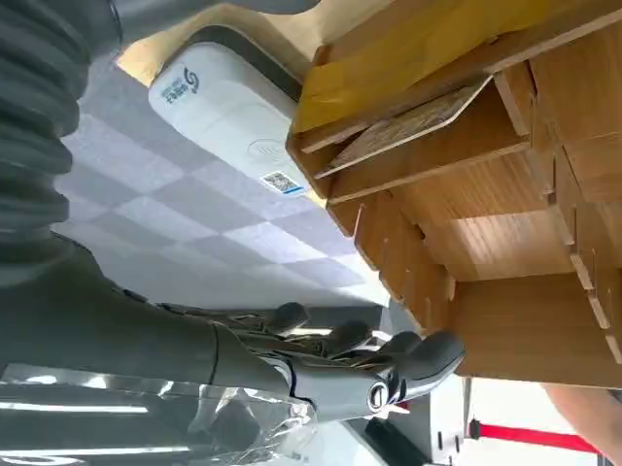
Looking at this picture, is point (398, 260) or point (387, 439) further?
point (387, 439)

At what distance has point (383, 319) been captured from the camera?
3191mm

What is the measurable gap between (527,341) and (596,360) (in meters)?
0.04

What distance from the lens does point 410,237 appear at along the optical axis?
10.05 inches

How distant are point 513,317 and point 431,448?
105.9cm

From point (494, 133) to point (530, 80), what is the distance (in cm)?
2.2

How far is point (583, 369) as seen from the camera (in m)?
0.20

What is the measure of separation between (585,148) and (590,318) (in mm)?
98

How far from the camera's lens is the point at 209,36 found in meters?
0.22

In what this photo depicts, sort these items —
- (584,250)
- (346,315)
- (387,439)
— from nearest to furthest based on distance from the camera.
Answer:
(584,250)
(387,439)
(346,315)

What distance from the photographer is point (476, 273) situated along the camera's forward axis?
0.854 feet

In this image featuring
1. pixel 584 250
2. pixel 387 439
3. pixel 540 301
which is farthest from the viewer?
pixel 387 439

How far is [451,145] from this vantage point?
0.16 metres

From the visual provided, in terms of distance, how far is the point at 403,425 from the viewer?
1211mm

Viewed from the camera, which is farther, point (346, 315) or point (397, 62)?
point (346, 315)

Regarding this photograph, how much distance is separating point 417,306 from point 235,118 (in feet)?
0.51

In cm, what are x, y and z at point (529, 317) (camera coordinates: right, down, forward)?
(12.5, 4.9, 22.8)

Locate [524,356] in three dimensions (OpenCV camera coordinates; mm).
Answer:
(118, 69, 221)

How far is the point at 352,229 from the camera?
0.22m

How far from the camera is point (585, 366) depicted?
0.645ft

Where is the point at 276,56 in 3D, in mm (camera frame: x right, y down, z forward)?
(-19, -98, 236)

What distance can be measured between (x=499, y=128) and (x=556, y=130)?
0.98 inches

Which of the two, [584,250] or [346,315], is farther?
[346,315]
